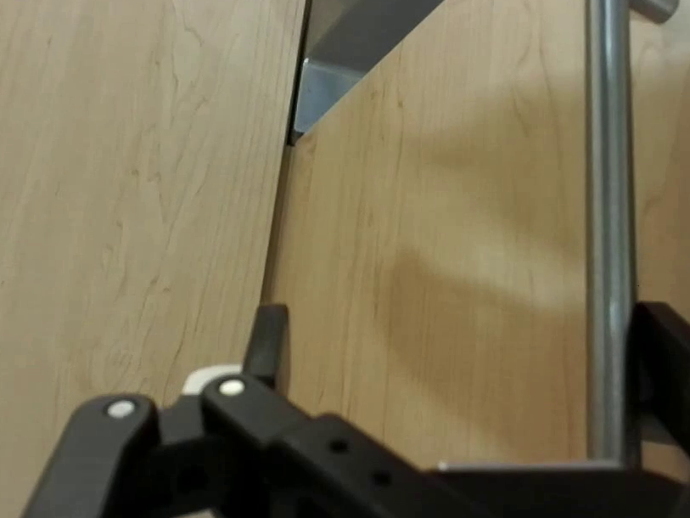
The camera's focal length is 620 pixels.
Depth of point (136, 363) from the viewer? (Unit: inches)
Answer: 16.7 inches
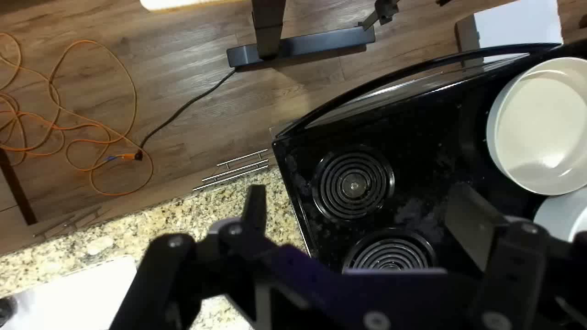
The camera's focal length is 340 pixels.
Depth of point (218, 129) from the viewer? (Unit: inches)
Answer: 61.7 inches
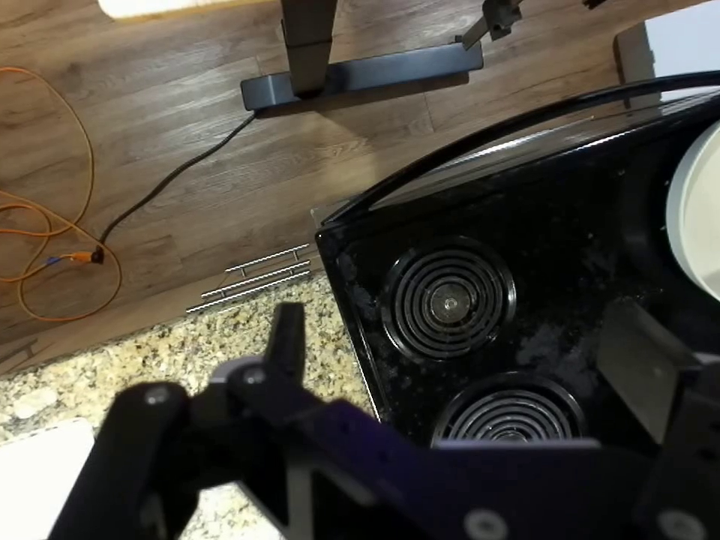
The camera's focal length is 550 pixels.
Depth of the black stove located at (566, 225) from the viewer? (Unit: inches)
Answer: 28.2 inches
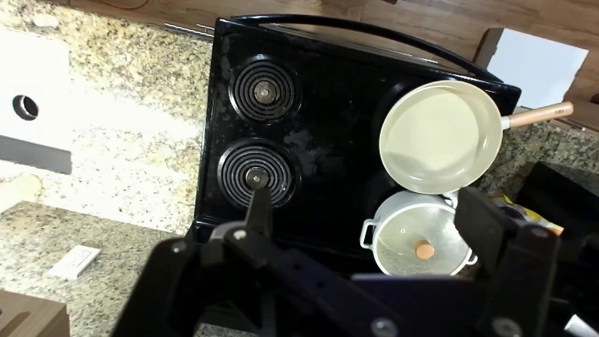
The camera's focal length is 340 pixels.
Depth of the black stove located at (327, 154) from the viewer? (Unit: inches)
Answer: 34.6 inches
